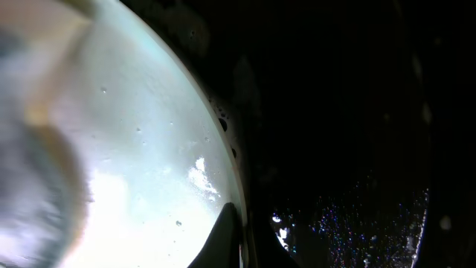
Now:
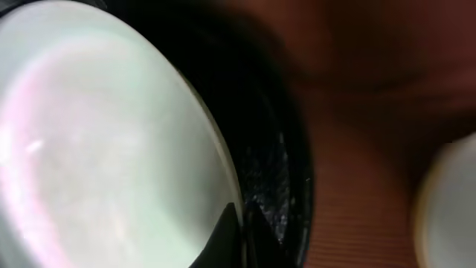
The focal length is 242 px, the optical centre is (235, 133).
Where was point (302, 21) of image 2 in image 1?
out of view
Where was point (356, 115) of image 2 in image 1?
out of view
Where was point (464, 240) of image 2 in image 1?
out of view
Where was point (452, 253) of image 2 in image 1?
out of view
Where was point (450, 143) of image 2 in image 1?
out of view
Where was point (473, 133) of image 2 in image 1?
out of view
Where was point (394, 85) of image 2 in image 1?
out of view
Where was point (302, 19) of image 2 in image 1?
out of view
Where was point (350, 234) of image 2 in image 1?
out of view
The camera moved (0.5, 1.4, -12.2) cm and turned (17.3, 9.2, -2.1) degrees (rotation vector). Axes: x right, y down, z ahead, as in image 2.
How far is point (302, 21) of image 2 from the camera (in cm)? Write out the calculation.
In image 1: out of view, so can't triangulate
Estimated depth ≈ 21.4 cm
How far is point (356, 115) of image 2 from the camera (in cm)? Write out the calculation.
In image 1: out of view, so can't triangulate
Estimated depth ≈ 21.0 cm
